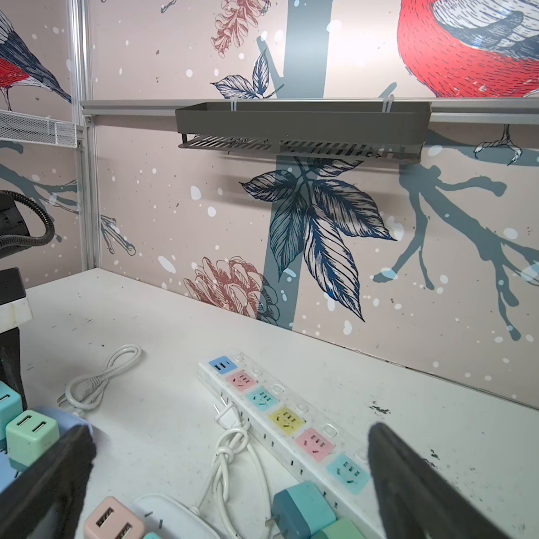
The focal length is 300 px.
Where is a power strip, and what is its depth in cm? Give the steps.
Pixel: (316, 450)
Edge pixels: (280, 462), (323, 414)
Apparent size = √((323 − 280)² + (462 − 414)²) = 64 px
Actual size ≈ 7.9 cm
Depth = focal length × actual size / apparent size = 300 × 7.9 / 64 = 37.0 cm
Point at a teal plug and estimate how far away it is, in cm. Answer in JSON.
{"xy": [2, 401], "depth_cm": 28.4}
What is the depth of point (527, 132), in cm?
45.4
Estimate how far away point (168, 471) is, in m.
0.333
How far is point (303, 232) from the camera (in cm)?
64.8
